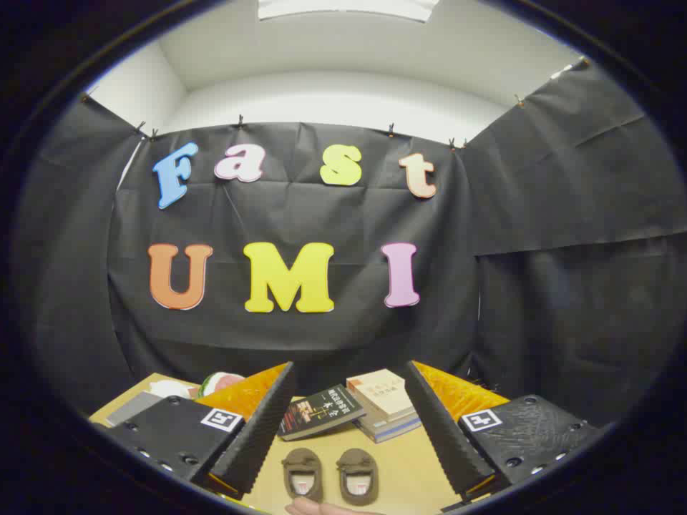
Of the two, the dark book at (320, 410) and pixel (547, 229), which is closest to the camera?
the dark book at (320, 410)
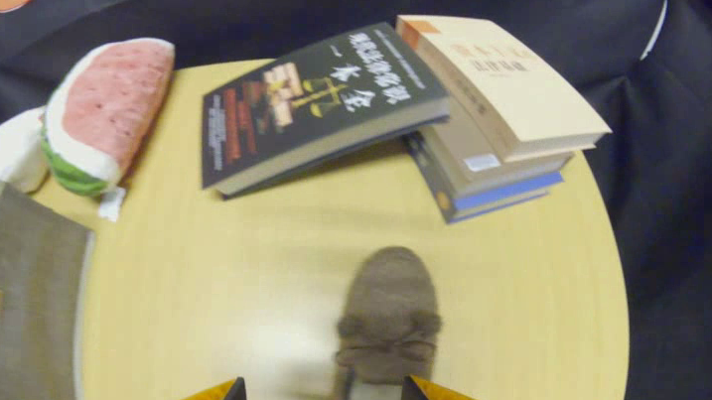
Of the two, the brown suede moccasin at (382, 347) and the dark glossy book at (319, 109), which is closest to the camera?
the brown suede moccasin
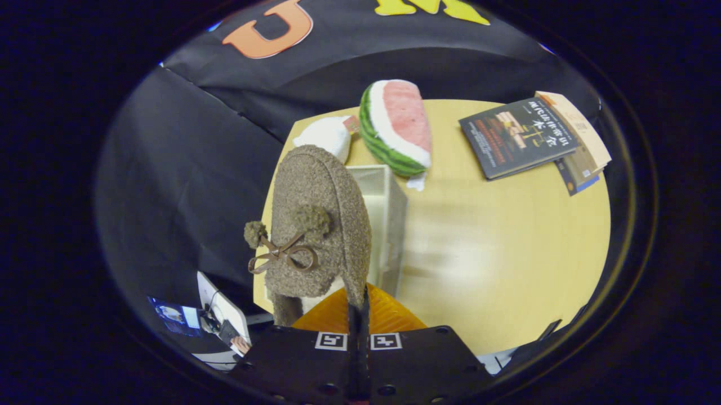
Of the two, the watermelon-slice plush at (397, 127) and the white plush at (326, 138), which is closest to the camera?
the watermelon-slice plush
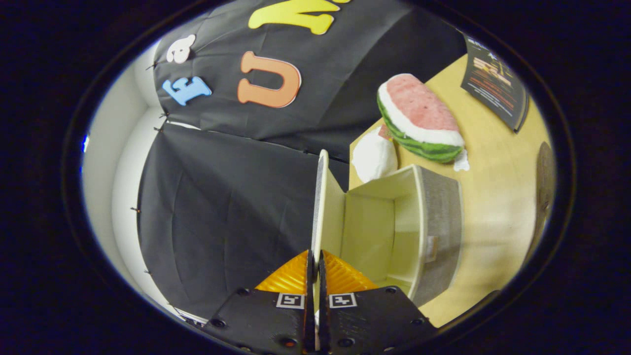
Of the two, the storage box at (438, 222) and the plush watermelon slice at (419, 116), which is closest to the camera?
the storage box
